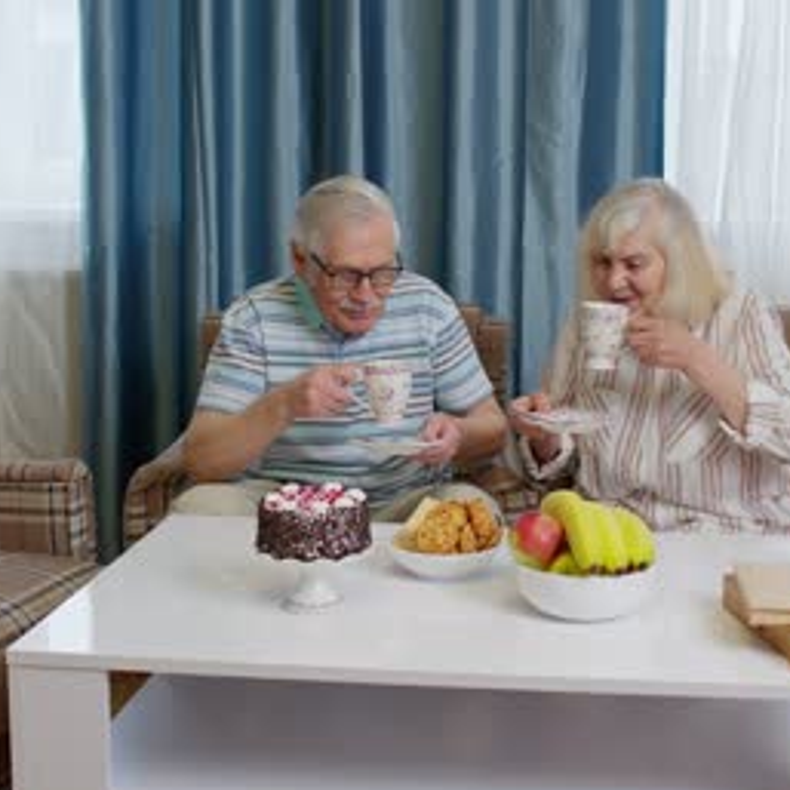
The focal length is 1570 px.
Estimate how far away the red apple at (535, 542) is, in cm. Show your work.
Edge pixels: (514, 521), (560, 551)
Physical span ~ 6.7 cm
Span in pixels = sqrt((560 - 514)**2 + (551 - 521)**2) = 55 px
Distance = focal length * physical span / span in pixels = 1570 * 6.7 / 55 = 191.3 cm
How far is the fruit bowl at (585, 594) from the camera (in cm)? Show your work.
Edge pixels: (517, 588), (654, 588)
Physical span ~ 16.4 cm
Span in pixels = 654 - 517 = 137 px
Distance = focal length * physical span / span in pixels = 1570 * 16.4 / 137 = 187.9 cm
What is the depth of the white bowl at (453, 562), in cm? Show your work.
Edge pixels: (389, 548), (504, 549)
Physical span ~ 14.9 cm
Span in pixels = sqrt((504 - 389)**2 + (549 - 548)**2) = 115 px
Distance = focal length * physical span / span in pixels = 1570 * 14.9 / 115 = 203.4 cm
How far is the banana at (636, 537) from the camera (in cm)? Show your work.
Edge pixels: (622, 507), (643, 569)
Physical span ~ 8.0 cm
Span in pixels = sqrt((643 - 622)**2 + (569 - 507)**2) = 65 px
Distance = focal length * physical span / span in pixels = 1570 * 8.0 / 65 = 193.2 cm
